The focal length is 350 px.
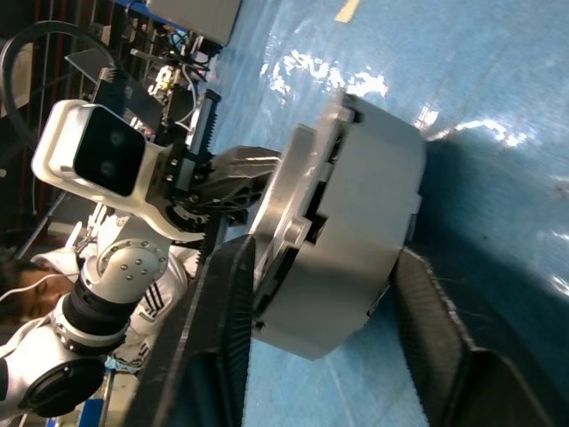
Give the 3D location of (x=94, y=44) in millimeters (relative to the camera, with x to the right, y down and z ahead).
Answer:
(-112, -103, 210)

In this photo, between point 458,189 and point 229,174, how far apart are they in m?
0.11

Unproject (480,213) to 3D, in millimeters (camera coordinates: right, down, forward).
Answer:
(56, 0, 96)

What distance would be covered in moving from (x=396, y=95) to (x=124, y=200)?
0.16 meters

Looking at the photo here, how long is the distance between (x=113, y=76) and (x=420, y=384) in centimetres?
21.4

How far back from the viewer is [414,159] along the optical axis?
101 millimetres

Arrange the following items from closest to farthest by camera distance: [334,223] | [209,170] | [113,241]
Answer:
[334,223] < [209,170] < [113,241]

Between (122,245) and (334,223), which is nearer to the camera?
(334,223)

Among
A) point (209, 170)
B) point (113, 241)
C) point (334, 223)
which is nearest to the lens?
point (334, 223)

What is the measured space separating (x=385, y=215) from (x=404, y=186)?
0.038 ft

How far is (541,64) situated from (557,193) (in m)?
0.04

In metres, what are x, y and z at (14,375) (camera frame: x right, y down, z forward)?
(-0.215, 0.132, 0.283)

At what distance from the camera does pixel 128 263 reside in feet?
0.92

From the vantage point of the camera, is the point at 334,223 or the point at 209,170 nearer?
the point at 334,223

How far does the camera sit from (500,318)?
64mm

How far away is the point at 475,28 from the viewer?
0.11 m

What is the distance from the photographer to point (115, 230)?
0.872ft

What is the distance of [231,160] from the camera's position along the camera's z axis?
0.596ft

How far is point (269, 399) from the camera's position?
180mm

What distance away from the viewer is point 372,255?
88 mm

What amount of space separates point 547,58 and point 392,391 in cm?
10.4

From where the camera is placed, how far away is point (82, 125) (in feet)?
0.58

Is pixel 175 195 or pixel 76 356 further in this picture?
pixel 76 356
